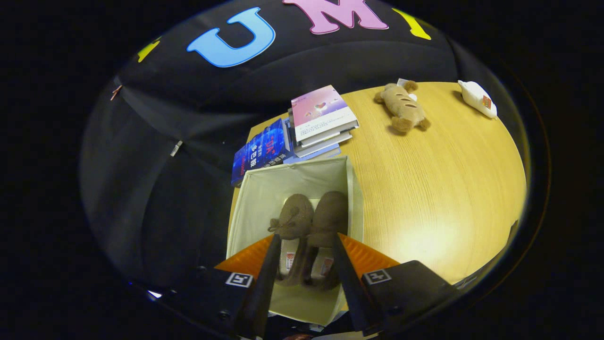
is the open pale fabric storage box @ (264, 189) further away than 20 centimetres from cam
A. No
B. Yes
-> B
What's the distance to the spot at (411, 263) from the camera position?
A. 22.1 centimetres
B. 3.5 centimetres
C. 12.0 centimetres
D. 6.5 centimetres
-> D
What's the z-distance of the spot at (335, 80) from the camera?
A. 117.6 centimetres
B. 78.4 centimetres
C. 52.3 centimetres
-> C
